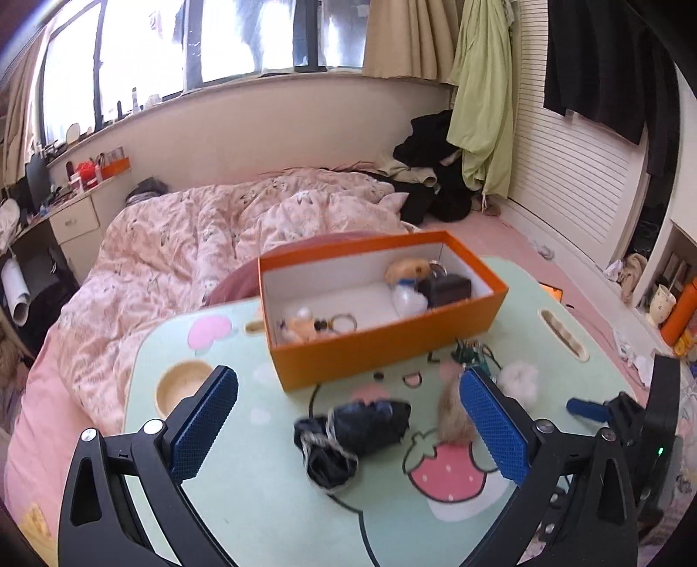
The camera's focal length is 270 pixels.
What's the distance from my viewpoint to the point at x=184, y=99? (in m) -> 0.878 metres
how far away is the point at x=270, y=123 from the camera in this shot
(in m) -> 1.092 metres
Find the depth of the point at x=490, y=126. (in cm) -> 78.2 centimetres
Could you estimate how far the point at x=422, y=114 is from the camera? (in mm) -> 1172 millimetres
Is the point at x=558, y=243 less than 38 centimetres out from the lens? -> No
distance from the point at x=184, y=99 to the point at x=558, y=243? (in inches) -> 69.4 inches
